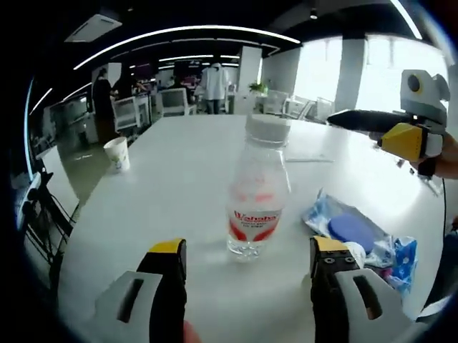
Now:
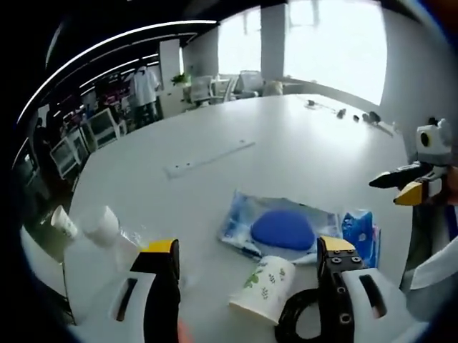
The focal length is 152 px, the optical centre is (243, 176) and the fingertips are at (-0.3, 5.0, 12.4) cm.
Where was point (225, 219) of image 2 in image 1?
[311, 207]
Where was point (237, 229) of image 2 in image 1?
[318, 218]
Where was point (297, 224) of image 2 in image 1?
[362, 232]
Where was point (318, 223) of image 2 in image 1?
[376, 237]
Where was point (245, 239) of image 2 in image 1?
[324, 229]
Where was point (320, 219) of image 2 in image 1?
[379, 235]
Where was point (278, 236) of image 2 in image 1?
[349, 235]
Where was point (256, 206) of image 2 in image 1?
[334, 206]
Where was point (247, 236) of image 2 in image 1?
[325, 227]
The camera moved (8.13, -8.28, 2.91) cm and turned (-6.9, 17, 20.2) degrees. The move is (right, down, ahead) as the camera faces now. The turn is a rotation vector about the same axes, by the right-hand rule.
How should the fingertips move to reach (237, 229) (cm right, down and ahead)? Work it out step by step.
Match in image 1: (318, 218)
Lens distortion: large, but it has little effect on this depth
Without the rotation = (318, 218) rotated by (6.9, -17, -20.2) degrees = (273, 178)
Parallax in y = 178 − 229 = -51 px
Pixels from centre = 178 − 176 = 2 px
Depth = (focal length × move down − pixels from centre × move ahead) / parallax = (152 × (-8.28) − 2 × 2.91) / (-51) = (-1258.56 − 5.82) / (-51) = -1264.38 / (-51) = 24.8 cm
Right of the camera ≈ -1.1 cm
Down from the camera ≈ 9.0 cm
Offset = (right, down, depth) − fingertips = (-1.1, 9.0, 24.8) − (-0.3, 5.0, 12.4) = (-0.8, 4.0, 12.4) cm
Between the fingers? no
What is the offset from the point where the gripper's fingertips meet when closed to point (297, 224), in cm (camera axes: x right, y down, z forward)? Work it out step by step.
Match in image 1: (362, 232)
Lens distortion: large, but it has little effect on this depth
Without the rotation = (362, 232) rotated by (6.9, -17, -20.2) degrees = (307, 176)
Parallax in y = 176 − 224 = -48 px
Pixels from centre = 176 − 176 = 0 px
Depth = (focal length × move down − pixels from centre × move ahead) / parallax = (152 × (-8.28) − 0 × 2.91) / (-48) = (-1258.56 − 0) / (-48) = -1258.56 / (-48) = 26.2 cm
Right of the camera ≈ 10.0 cm
Down from the camera ≈ 9.1 cm
Offset = (right, down, depth) − fingertips = (10.0, 9.1, 26.2) − (-0.3, 5.0, 12.4) = (10.3, 4.1, 13.8) cm
Between the fingers? no
